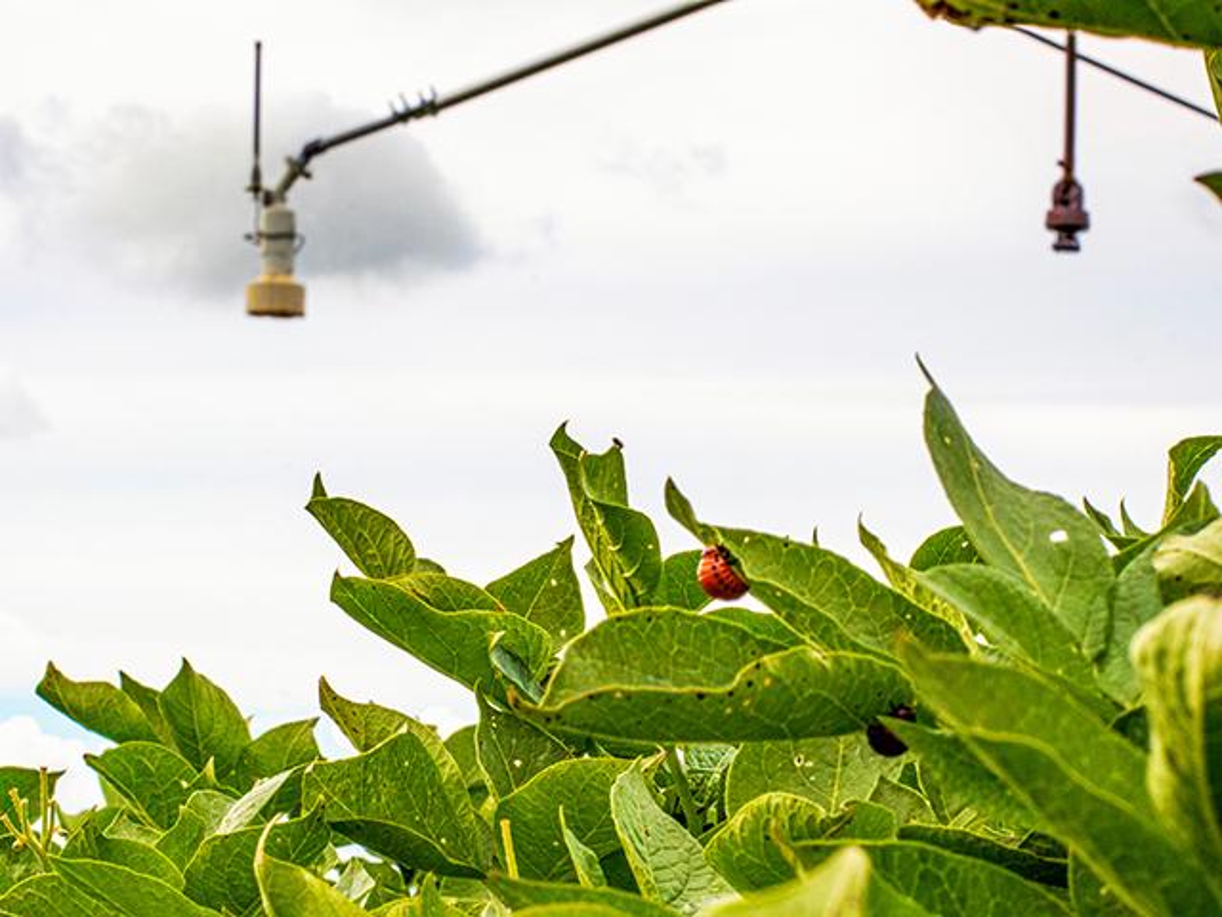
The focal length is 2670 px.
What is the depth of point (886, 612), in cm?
98.1
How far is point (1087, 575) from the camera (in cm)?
97.8
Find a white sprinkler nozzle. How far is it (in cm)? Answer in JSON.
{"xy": [277, 268], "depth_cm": 398.7}
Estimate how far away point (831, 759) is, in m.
1.014
